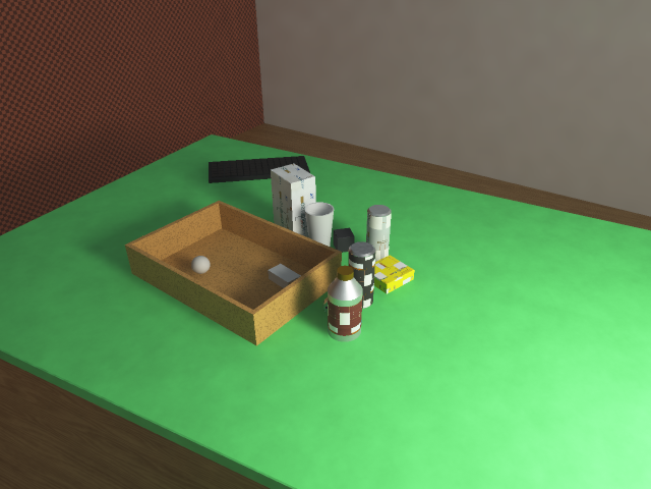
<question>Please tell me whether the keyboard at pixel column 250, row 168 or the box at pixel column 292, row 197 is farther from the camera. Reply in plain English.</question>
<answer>My answer is the keyboard.</answer>
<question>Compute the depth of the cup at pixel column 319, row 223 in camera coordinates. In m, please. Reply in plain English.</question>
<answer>Estimated at 1.20 metres.</answer>
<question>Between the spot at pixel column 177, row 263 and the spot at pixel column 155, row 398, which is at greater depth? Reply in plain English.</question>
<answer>The spot at pixel column 177, row 263 lies farther out.</answer>
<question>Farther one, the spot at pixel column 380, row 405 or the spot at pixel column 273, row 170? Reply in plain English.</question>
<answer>It would be the spot at pixel column 273, row 170.</answer>
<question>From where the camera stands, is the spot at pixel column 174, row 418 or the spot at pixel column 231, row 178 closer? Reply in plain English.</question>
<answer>Should be the spot at pixel column 174, row 418.</answer>
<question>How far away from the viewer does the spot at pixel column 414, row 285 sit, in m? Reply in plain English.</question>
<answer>Close to 1.14 metres.</answer>
